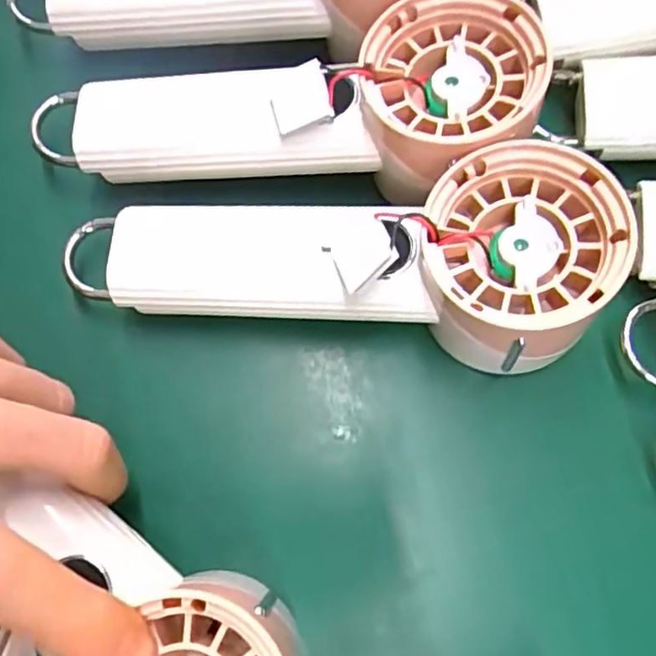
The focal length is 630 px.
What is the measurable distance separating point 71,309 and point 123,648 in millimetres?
136

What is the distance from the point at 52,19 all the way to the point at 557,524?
11.24 inches

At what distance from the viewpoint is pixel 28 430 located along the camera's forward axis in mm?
174

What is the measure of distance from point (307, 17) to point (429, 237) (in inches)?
4.59

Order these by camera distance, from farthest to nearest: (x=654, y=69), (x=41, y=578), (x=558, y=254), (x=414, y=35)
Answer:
(x=654, y=69) > (x=414, y=35) > (x=558, y=254) > (x=41, y=578)

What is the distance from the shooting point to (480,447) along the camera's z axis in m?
0.24

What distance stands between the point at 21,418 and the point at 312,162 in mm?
135

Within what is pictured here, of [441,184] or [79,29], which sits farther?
[79,29]

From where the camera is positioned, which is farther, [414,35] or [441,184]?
[414,35]

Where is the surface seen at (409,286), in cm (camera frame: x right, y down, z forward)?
(2.7, -1.4, 21.1)

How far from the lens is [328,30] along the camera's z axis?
0.26 m

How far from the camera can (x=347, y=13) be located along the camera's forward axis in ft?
0.78

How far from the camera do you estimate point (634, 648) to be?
0.22 meters

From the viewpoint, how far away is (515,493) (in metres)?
0.24

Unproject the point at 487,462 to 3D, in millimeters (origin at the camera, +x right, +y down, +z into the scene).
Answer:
(59, 50, 237)

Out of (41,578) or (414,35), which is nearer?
(41,578)

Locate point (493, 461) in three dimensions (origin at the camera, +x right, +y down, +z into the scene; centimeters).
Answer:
(6.2, 5.0, 23.6)

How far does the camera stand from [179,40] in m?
0.27

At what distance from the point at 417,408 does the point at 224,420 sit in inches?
2.89

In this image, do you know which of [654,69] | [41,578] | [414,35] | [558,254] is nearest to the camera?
[41,578]

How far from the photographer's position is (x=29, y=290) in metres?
0.25

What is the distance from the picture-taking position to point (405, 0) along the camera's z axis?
22.1 centimetres

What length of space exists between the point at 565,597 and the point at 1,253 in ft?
0.84
